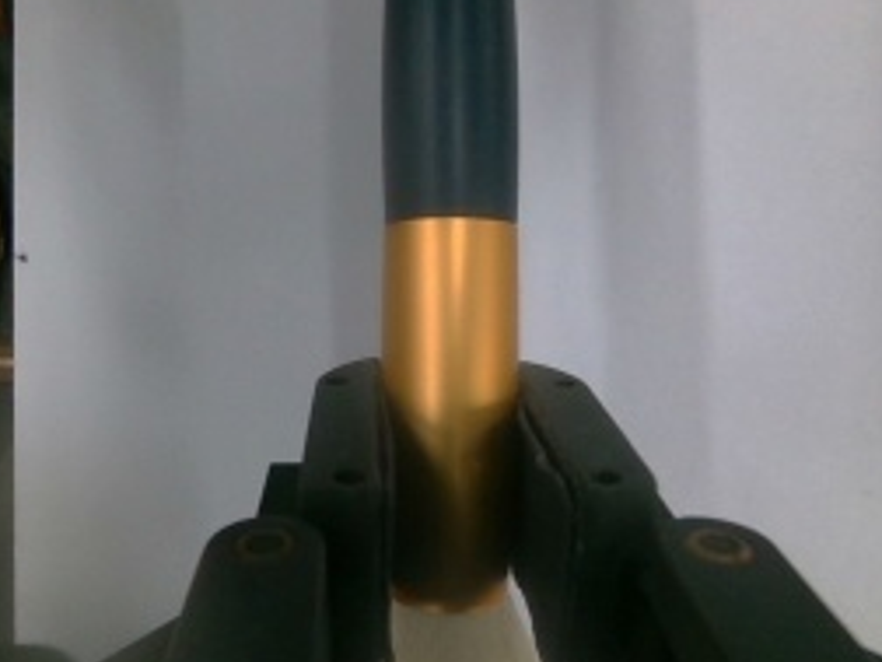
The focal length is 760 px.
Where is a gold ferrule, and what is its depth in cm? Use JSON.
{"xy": [446, 253], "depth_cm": 7.6}
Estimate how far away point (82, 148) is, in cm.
16.6
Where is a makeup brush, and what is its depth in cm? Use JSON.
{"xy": [463, 642], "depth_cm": 8.0}
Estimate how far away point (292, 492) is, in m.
0.074
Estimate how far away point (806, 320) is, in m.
0.150
